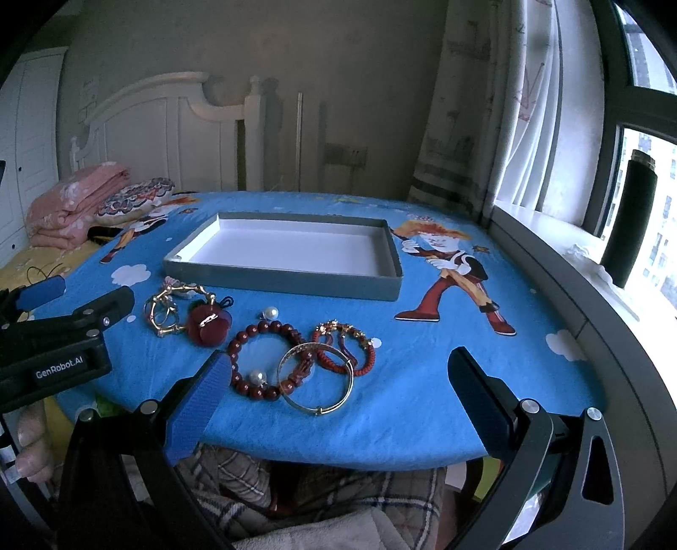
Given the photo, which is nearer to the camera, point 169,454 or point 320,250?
point 169,454

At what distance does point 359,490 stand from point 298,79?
124.8 cm

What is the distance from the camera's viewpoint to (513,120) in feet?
1.26

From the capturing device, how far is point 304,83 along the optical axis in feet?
2.77

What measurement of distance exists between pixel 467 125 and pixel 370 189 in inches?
20.74

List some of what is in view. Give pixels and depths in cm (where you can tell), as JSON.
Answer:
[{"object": "blue cartoon-print bench", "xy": [423, 401], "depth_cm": 18.7}, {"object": "empty grey tray", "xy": [287, 253], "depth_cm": 36.5}, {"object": "curtained window", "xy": [638, 105]}]

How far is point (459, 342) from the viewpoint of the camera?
9.59 inches

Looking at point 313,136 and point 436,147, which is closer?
point 436,147

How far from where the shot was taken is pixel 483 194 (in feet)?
1.78

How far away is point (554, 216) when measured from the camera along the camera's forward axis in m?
0.56

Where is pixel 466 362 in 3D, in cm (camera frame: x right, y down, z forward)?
(4.8, 3.2, 8.9)

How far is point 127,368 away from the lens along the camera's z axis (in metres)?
0.17

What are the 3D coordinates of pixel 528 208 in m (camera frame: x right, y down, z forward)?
(0.515, -0.196, 0.564)

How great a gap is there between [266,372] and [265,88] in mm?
1122

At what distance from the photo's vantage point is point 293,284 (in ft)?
0.93

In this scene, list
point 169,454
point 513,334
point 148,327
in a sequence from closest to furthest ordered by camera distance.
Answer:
point 169,454, point 148,327, point 513,334

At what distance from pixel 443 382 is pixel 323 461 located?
121mm

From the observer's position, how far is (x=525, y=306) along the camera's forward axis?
301 mm
